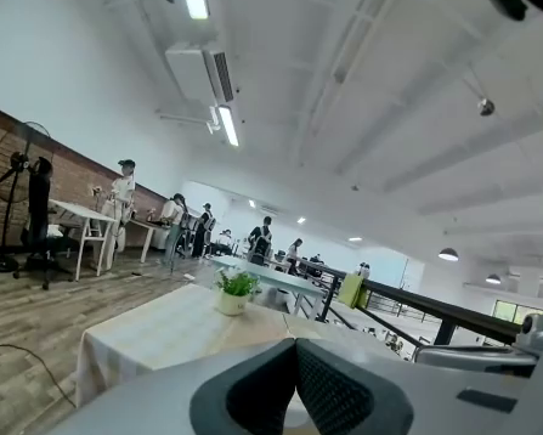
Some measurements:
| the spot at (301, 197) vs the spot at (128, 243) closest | The spot at (128, 243) |
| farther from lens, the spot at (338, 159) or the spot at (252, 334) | The spot at (338, 159) |
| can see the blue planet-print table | Nope |
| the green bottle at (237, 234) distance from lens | Not in the image |
